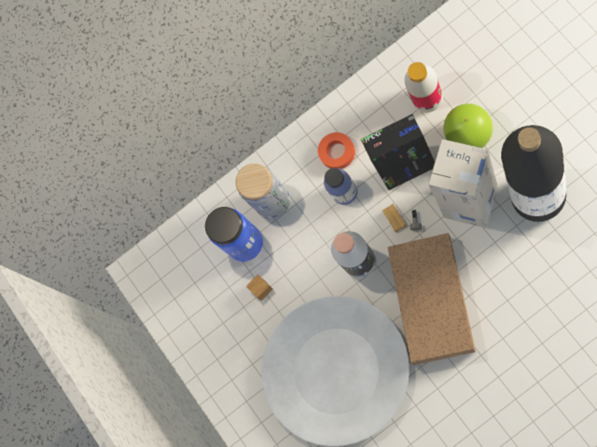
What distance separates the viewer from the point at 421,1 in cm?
280.0

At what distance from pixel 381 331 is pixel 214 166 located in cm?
92.2

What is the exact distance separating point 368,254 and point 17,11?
1.423 m

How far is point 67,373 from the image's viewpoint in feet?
6.081

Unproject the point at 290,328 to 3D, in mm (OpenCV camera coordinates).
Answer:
(-13, 171, 2043)

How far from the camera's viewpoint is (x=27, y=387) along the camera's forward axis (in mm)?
2794

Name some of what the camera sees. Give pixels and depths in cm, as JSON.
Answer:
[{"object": "block", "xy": [394, 218], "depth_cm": 205.0}]

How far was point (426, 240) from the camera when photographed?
200.5 centimetres

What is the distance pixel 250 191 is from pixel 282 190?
77 mm

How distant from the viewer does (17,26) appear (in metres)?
3.018

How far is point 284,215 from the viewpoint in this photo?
2106 millimetres

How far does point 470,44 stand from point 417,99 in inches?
6.14

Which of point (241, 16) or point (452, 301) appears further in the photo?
point (241, 16)

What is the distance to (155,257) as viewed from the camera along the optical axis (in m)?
2.140

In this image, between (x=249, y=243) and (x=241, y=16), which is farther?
(x=241, y=16)

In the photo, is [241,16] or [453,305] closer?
[453,305]

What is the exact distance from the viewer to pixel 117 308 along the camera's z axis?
2.790m

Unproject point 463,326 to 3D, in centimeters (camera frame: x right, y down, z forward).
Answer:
(25.7, 16.1, 196.0)
